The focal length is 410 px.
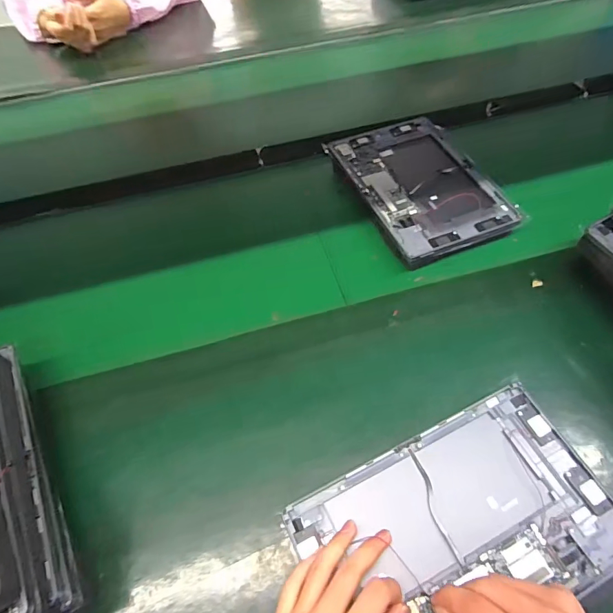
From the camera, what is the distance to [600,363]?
42.0 centimetres

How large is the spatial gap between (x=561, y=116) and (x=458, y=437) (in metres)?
0.79

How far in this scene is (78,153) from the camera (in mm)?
1121

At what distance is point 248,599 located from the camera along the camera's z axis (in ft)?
1.07

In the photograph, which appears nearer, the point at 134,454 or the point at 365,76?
the point at 134,454

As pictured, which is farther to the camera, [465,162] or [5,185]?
[5,185]

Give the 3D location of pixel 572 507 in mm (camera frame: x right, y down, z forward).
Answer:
(226, 171, 317)

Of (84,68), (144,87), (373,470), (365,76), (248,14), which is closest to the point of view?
(373,470)

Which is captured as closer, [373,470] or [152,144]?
[373,470]

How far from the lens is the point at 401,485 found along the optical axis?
1.133ft

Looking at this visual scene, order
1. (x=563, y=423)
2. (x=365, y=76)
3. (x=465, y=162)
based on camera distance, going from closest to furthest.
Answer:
(x=563, y=423), (x=465, y=162), (x=365, y=76)

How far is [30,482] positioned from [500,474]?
0.40 meters

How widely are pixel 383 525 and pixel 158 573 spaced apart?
7.96 inches

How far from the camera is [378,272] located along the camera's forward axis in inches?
20.76

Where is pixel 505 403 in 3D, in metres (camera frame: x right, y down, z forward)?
(0.193, 0.095, 0.375)

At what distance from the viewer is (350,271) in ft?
1.72

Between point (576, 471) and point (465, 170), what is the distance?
410mm

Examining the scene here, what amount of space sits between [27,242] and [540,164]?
107.1cm

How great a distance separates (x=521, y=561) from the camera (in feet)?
0.98

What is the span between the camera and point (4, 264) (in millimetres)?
832

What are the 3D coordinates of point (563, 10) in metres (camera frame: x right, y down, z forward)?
(0.644, -0.723, 1.058)

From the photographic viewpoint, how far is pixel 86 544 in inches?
14.17

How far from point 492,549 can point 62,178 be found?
1.19 m
